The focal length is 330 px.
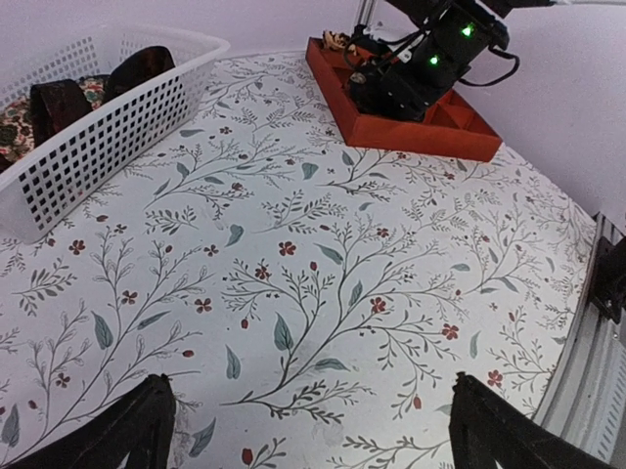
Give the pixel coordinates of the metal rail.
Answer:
(602, 323)

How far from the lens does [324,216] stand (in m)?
0.340

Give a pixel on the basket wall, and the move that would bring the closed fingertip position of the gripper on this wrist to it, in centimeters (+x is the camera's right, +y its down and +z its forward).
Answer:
(109, 137), offset (-18.5, -13.7, 16.7)

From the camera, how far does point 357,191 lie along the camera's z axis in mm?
377

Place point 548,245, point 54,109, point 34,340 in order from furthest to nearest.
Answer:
point 548,245, point 54,109, point 34,340

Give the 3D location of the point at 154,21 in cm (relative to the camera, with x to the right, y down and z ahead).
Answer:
(-26.6, -35.6, 45.2)

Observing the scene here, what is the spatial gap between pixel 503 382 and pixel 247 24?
2.340 ft

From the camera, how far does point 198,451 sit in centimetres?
17.6

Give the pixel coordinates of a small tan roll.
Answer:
[337,41]

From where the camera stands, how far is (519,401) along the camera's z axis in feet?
0.773

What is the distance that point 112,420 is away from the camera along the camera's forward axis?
0.063 meters

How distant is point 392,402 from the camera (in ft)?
0.736

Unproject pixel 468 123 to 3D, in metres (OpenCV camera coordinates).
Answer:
(0.287, -0.193, 0.539)

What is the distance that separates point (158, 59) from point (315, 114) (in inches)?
9.41

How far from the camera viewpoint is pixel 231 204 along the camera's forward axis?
32.6 centimetres

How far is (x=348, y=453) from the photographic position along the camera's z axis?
0.193m

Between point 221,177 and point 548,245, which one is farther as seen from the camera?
point 548,245

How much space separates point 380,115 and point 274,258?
0.810 feet

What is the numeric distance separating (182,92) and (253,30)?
1.205ft

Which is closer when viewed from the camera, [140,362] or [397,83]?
[140,362]
